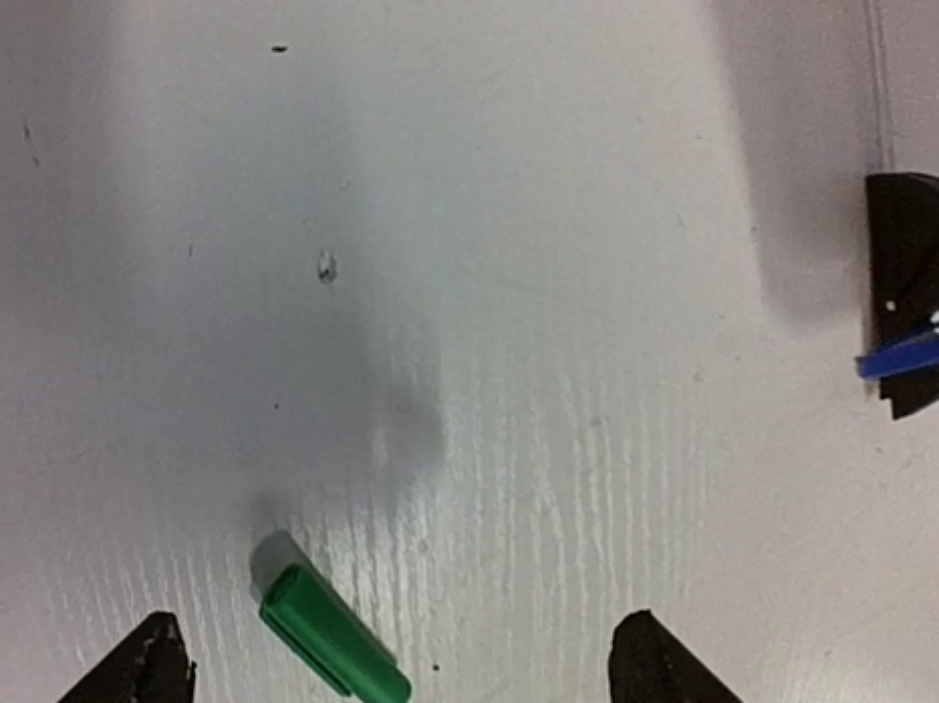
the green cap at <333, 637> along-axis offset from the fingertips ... 2.2cm
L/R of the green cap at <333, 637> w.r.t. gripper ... Left
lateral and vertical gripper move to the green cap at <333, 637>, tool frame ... 1.5cm to the left / 2.9cm down
